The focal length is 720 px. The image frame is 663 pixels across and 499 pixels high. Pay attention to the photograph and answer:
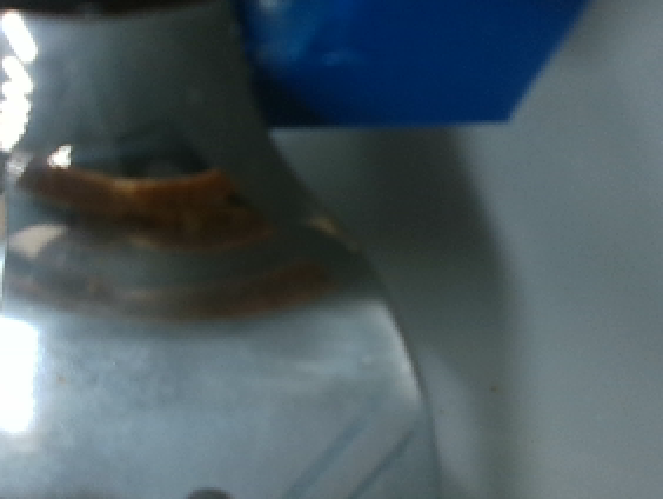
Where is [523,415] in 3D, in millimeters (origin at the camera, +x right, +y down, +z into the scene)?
(26, 22, 96)

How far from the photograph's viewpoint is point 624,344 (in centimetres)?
9.0

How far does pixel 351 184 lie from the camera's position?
8.6 cm

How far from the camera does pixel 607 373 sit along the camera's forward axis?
3.61 inches

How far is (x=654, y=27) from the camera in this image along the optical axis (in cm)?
7.4

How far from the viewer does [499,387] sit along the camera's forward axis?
95 millimetres

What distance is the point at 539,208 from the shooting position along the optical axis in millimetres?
84

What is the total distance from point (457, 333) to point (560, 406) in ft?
0.056

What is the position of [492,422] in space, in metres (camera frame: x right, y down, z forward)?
(0.022, 0.023, 0.098)

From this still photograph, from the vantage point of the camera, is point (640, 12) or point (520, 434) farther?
point (520, 434)

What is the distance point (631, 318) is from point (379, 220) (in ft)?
0.108

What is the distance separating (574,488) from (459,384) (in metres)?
0.023

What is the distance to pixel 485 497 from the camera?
103 mm

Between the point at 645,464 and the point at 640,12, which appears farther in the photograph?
the point at 645,464

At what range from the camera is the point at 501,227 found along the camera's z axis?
0.086 metres

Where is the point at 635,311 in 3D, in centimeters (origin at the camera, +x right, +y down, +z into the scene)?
(3.7, 0.8, 8.7)

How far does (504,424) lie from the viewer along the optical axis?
97mm
